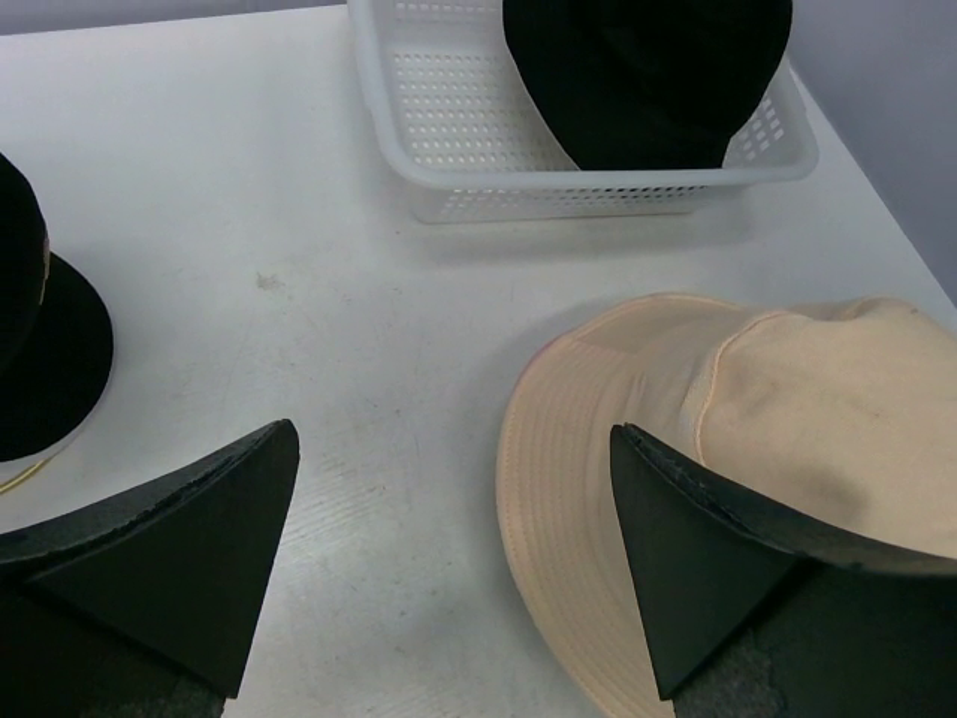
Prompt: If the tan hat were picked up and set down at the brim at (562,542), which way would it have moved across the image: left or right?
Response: left

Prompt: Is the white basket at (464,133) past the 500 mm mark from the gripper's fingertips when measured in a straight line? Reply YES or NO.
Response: NO

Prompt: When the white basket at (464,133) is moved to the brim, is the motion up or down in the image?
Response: down

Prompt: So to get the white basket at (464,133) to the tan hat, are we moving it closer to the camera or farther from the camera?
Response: closer

